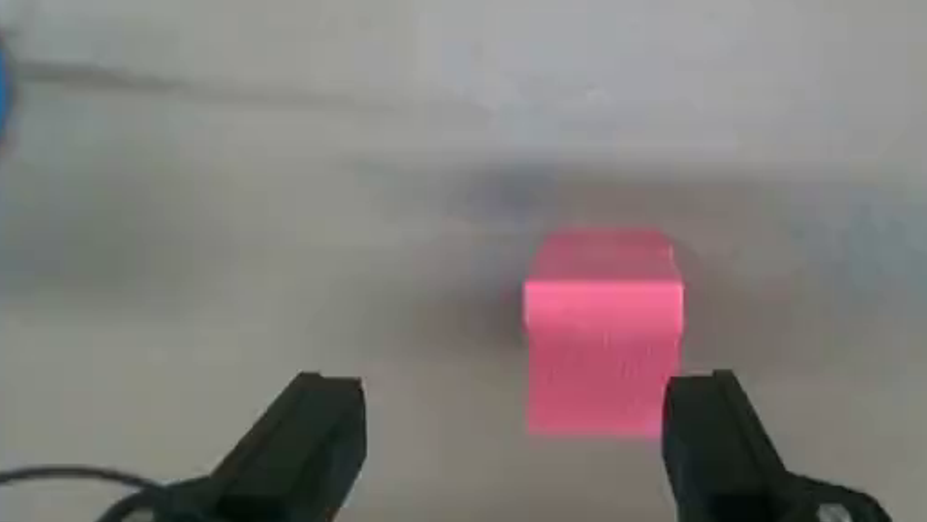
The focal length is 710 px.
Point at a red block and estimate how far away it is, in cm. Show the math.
Location: (604, 286)
Opposite edges: (528, 332), (680, 332)
Span in the image = 680 - 528 = 152 px
Actual span ≈ 5.7 cm
Distance = focal length × actual span / span in the image = 710 × 5.7 / 152 = 26.6 cm
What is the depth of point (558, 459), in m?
0.392
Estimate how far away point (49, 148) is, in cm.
39.1
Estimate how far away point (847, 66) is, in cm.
37.0
